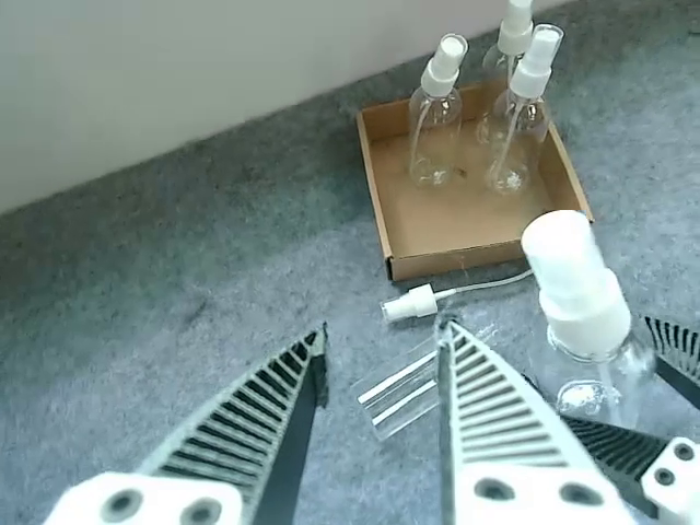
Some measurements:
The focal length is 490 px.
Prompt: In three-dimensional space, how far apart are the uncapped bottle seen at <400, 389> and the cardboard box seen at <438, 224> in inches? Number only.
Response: 5.4

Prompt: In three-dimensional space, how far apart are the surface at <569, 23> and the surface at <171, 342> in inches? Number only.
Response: 18.6

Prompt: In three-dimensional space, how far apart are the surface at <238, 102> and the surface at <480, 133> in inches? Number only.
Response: 9.3

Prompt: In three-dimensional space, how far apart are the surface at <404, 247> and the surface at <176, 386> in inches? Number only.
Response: 8.3

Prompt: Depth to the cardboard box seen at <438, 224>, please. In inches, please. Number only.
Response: 16.1

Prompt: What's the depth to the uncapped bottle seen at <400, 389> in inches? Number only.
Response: 14.2

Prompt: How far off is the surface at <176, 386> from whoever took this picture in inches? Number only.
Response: 15.3

